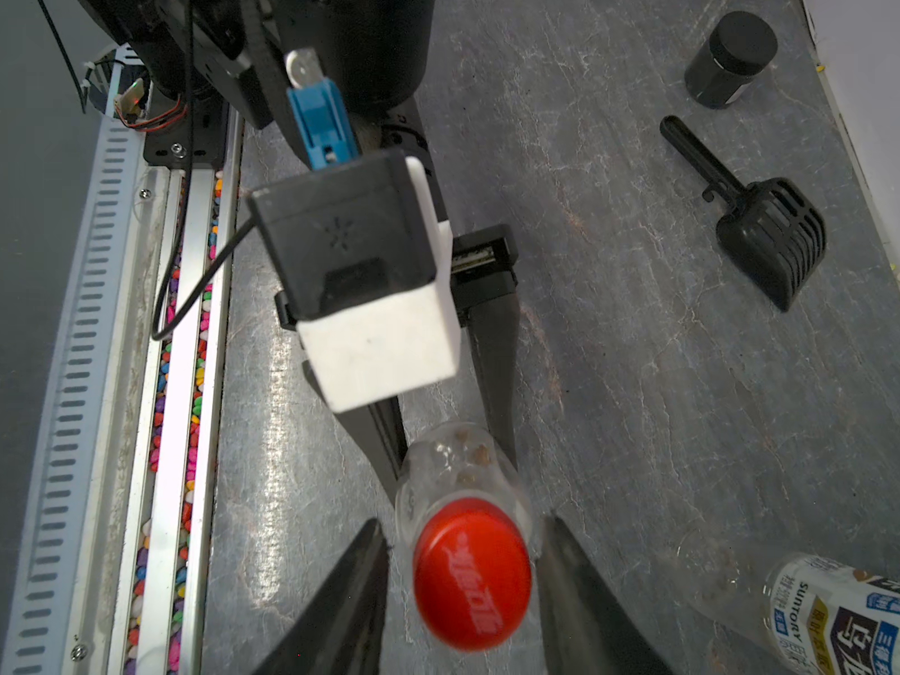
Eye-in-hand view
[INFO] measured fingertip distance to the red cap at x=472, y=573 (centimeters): 0.6
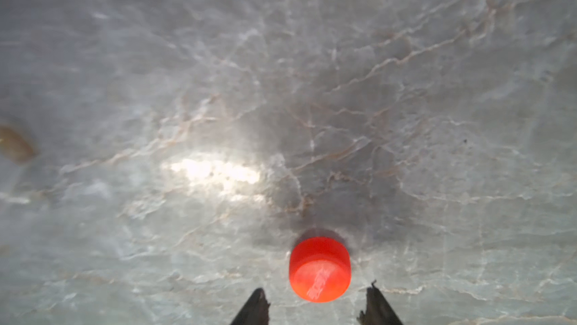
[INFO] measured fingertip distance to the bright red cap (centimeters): 1.2
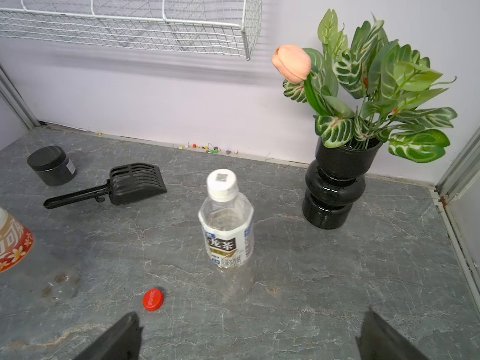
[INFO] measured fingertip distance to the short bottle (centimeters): 14.7
